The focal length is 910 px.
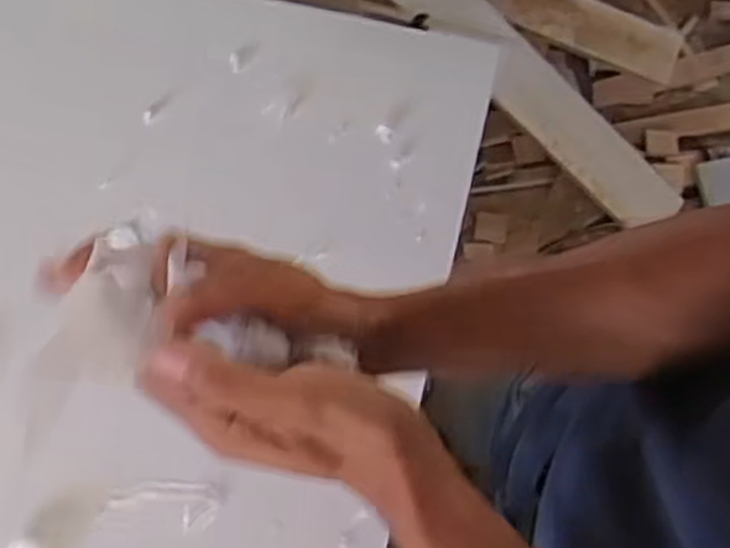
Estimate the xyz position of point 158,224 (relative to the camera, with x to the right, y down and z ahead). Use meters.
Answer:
(-0.160, -0.038, 0.697)

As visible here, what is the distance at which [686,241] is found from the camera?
1.601 feet

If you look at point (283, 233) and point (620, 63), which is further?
point (620, 63)

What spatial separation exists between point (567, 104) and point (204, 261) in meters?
1.072

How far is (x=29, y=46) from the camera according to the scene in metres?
0.717

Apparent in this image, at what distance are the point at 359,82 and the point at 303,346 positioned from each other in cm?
35.4

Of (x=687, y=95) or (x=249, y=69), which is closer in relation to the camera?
(x=249, y=69)

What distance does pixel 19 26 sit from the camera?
2.356 feet

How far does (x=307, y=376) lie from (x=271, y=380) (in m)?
0.016

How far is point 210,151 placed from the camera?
0.721 meters

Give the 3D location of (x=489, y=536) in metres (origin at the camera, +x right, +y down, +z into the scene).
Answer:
(0.054, 0.116, 0.409)

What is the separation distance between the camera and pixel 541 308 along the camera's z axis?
1.564ft

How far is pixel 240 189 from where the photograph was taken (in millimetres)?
713

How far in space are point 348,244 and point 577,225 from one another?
94.3 centimetres

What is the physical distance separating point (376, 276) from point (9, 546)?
327 mm

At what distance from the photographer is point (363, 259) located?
0.700 metres

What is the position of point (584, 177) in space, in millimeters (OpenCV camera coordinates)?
(334, -148, 1436)

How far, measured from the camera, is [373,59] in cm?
73.0

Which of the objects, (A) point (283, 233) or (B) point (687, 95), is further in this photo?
(B) point (687, 95)

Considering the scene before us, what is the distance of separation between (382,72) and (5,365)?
0.367 m

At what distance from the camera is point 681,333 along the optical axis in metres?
0.479

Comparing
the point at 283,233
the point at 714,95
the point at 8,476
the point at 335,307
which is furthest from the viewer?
the point at 714,95

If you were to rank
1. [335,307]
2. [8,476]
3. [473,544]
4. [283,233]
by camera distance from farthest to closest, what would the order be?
[283,233]
[8,476]
[335,307]
[473,544]
